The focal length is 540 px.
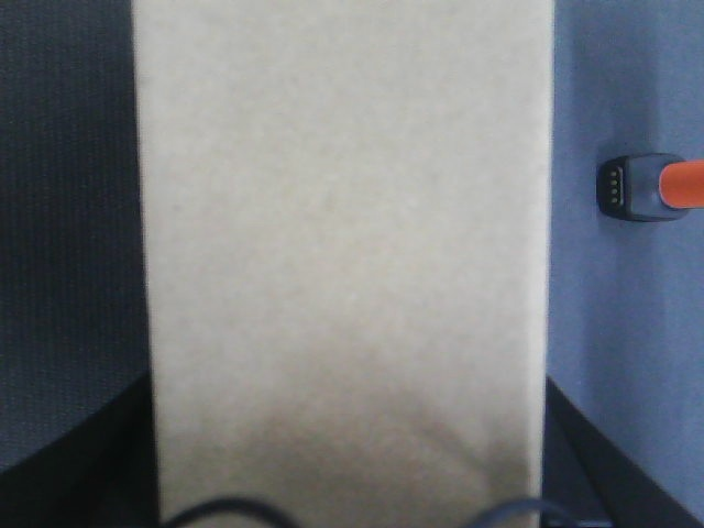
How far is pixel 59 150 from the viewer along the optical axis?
18.2 centimetres

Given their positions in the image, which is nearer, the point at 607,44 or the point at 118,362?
the point at 118,362

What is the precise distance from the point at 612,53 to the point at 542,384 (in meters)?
0.304

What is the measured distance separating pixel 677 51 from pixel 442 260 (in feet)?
1.250

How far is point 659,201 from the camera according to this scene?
277 millimetres

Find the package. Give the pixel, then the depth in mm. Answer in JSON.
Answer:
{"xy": [342, 220], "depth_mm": 74}

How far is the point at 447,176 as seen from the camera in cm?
7.3

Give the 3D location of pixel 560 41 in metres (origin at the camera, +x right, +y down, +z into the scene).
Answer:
(0.149, -0.134, 0.368)

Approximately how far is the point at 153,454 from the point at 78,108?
5.40 inches

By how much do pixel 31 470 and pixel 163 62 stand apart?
0.056 meters

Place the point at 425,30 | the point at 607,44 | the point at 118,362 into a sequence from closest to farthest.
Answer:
the point at 425,30 → the point at 118,362 → the point at 607,44

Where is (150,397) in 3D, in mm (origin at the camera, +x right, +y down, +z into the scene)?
(-31, 26, 89)

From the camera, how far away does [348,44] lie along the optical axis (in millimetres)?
73

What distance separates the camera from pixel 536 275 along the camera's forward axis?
2.92 inches

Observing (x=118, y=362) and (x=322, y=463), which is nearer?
(x=322, y=463)

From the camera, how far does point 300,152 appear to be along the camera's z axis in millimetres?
74

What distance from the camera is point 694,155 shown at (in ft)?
1.566

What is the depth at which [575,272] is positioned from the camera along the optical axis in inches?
13.59
